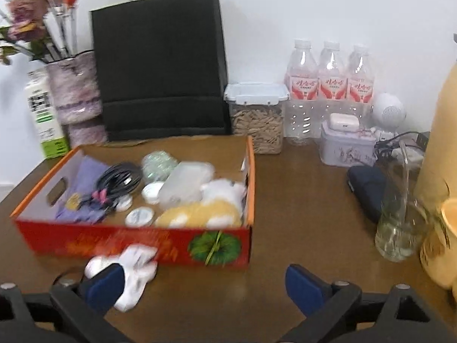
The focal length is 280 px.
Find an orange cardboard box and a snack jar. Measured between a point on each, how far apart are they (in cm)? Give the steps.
Orange cardboard box: pixel (229, 154), depth ≈ 48.3 cm
Snack jar: pixel (254, 104), depth ≈ 48.7 cm
Gap in the image plane ≈ 10.6 cm
Depth gap = 48.7 − 48.3 = 0.4 cm
Total distance = √(gap in the image plane² + depth gap²) = √(10.6² + 0.4²) = 10.6 cm
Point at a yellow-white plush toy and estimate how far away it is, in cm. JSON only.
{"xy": [219, 208], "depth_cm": 32.8}
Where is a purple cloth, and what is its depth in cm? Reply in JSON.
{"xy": [91, 169], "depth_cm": 47.3}
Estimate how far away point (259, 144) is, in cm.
53.7
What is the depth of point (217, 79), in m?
0.461
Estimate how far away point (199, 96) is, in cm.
49.2
